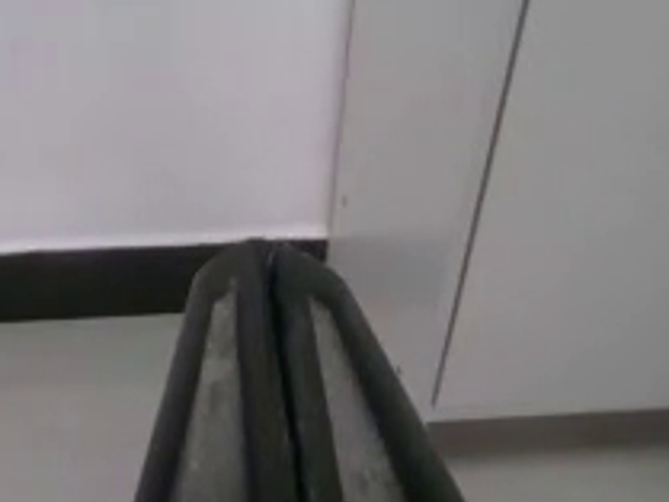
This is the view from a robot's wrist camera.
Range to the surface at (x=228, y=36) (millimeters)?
Close to 656 millimeters.
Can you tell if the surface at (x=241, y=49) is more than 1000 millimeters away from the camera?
no
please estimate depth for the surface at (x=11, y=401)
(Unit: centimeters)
68 centimeters, roughly.
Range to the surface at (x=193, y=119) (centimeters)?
68 centimeters.
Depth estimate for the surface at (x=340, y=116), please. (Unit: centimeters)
It's about 71 centimeters away.
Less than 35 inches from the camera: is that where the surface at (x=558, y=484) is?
yes
